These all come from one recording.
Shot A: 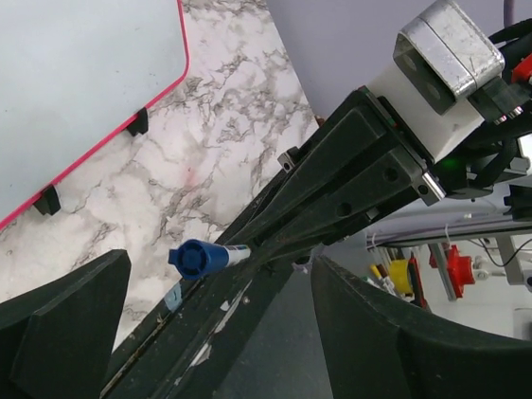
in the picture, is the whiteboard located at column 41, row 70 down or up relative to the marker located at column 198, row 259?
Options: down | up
up
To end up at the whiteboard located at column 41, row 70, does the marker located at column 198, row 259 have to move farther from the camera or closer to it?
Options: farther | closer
farther
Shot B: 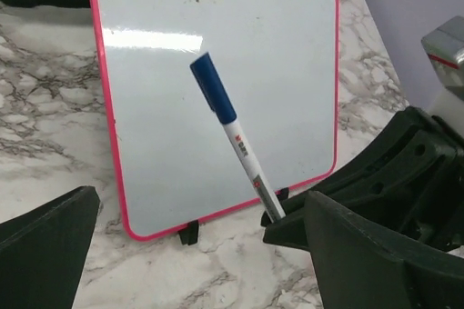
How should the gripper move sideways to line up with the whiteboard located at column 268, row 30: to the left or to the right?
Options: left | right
right
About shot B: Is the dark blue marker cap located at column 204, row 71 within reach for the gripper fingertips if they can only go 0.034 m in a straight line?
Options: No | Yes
No
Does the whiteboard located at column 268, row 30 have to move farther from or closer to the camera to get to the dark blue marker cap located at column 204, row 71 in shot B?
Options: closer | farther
closer
